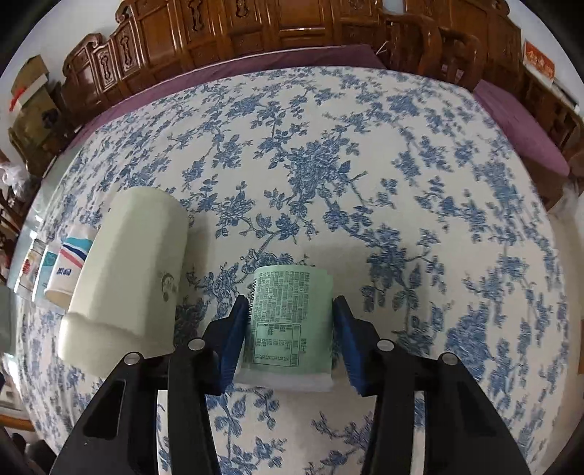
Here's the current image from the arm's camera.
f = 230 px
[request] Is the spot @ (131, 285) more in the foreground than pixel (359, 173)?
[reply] Yes.
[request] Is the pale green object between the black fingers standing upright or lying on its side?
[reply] Standing upright
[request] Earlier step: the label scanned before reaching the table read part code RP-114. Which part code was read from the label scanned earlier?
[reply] The part code read from the label was RP-114.
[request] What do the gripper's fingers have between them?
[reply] They are positioned around a pale green, roughly cylindrical object with a white base.
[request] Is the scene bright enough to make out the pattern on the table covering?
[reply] Yes, the light is soft and bright enough to show the pattern clearly.
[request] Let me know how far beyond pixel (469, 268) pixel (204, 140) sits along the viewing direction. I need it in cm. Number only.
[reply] 11.0
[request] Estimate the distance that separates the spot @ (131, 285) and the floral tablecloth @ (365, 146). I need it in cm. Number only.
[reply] 23.6
